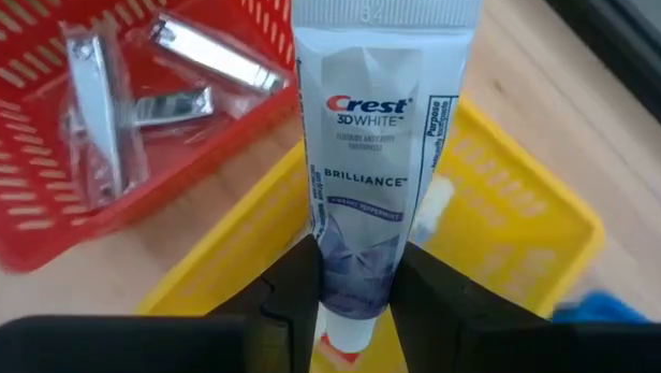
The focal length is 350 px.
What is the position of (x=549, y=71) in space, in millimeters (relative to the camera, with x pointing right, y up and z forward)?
(133, 70, 211)

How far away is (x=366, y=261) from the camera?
84 mm

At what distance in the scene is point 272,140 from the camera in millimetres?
189

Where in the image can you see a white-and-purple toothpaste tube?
[362,154]

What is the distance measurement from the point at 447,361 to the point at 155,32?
0.20 meters

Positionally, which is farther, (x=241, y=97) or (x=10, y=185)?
(x=241, y=97)

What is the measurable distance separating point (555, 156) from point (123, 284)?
9.66 inches

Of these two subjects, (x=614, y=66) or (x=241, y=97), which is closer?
(x=241, y=97)

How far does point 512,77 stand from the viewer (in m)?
0.21

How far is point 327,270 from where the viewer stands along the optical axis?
89 mm

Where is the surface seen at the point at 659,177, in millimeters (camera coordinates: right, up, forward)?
(194, 5, 206)

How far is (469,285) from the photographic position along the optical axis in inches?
2.86

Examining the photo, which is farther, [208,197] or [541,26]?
[541,26]

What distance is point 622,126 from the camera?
20.9 cm

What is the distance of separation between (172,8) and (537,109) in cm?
21.6

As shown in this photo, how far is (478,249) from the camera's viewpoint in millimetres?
183

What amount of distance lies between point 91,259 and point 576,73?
0.961 ft

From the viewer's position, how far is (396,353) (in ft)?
0.56
